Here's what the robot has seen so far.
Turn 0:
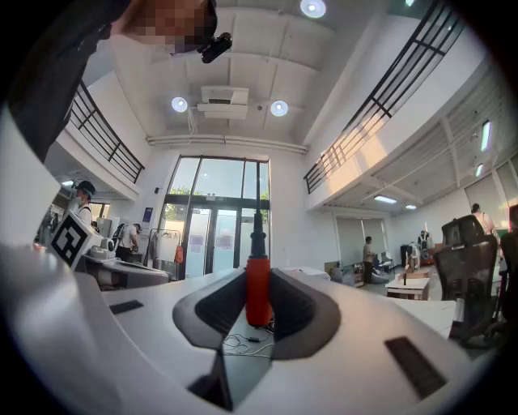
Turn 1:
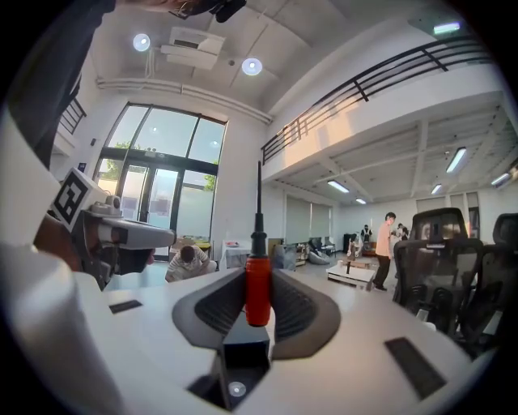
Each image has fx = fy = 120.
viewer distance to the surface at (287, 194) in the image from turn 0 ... 13.4 ft
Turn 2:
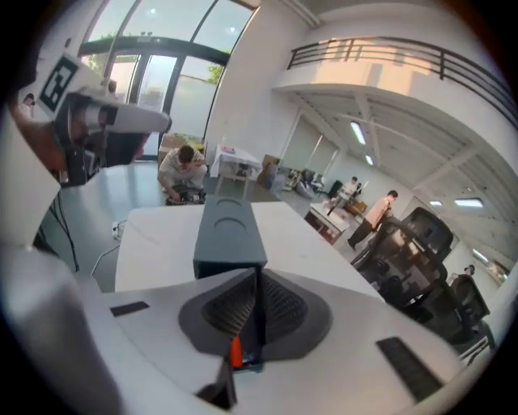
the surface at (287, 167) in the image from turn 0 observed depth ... 14.6 ft
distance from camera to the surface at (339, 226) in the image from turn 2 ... 5.0 ft
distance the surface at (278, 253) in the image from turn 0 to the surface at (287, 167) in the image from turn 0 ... 10.2 ft
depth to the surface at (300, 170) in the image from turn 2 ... 16.9 ft
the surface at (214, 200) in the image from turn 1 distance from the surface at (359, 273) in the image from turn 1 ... 11.2 ft
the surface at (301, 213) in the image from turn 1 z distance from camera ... 16.7 ft
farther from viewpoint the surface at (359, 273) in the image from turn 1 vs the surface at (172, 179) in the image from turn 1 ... The surface at (172, 179) in the image from turn 1
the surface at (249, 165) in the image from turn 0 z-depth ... 14.9 ft
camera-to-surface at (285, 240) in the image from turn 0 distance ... 11.7 ft
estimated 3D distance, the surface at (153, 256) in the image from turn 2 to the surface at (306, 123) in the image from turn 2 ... 16.4 ft
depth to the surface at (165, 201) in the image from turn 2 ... 5.2 ft
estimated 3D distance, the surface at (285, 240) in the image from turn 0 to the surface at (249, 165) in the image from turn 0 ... 9.9 ft
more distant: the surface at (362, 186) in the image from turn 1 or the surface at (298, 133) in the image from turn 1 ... The surface at (362, 186) in the image from turn 1
